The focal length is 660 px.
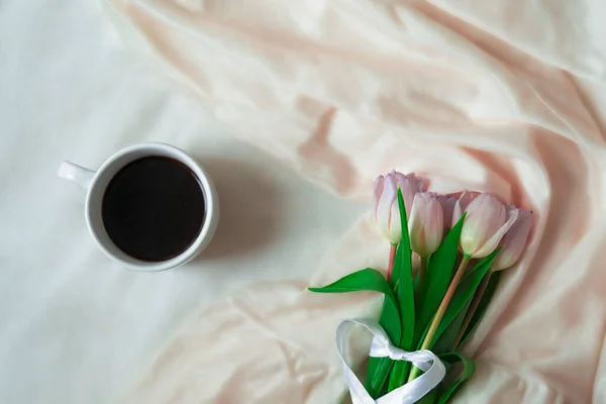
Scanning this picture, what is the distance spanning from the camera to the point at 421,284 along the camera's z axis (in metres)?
0.61

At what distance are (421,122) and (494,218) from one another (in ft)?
0.40

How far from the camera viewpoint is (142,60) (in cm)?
70

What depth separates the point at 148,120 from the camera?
0.70m

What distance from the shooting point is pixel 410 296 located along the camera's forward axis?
1.94 feet

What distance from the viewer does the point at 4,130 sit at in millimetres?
711

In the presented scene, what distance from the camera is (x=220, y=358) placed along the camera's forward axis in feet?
2.23

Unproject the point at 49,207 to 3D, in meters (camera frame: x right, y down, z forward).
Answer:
(-0.27, 0.01, 0.70)

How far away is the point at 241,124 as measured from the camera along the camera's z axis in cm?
69

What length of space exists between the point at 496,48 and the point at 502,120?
0.22 ft

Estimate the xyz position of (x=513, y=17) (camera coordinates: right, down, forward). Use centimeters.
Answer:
(19, -16, 59)

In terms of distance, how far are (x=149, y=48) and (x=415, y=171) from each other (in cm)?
30

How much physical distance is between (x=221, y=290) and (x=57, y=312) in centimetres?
18

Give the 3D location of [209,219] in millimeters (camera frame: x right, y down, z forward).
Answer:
(-90, 17, 633)

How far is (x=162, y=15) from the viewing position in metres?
0.66

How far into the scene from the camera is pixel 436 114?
25.2 inches

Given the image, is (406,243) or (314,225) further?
(314,225)

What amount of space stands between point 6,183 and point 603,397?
63 centimetres

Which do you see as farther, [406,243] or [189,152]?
[189,152]

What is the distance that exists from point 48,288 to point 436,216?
0.41 m
